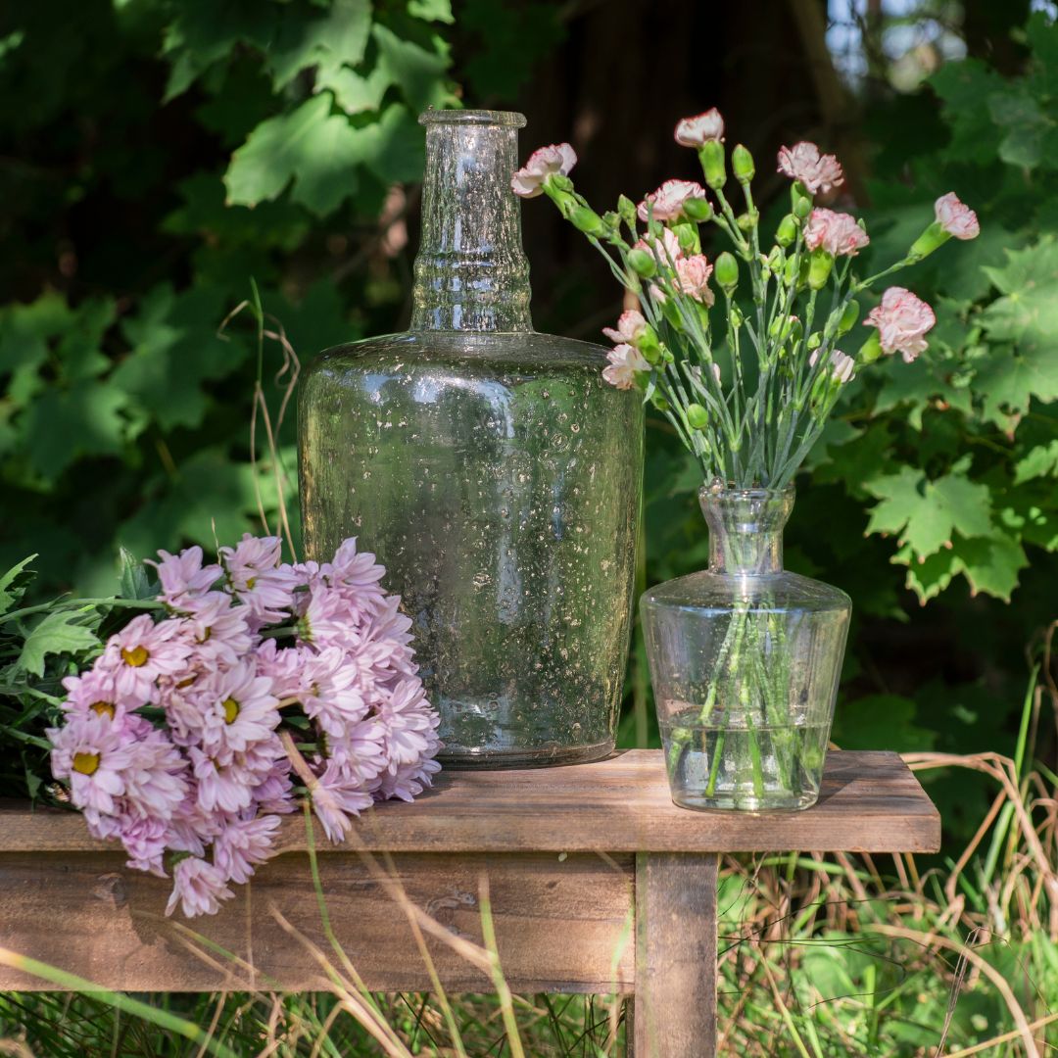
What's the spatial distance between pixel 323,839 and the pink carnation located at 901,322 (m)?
0.42 m.
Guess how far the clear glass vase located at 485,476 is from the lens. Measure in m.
1.28 m.
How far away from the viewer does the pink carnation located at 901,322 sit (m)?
1.21 m.
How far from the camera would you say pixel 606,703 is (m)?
1.34 m.
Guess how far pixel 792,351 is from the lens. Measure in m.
1.25 m.
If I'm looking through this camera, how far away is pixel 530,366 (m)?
1.29 m.
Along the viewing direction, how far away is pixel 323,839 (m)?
1.19 m.
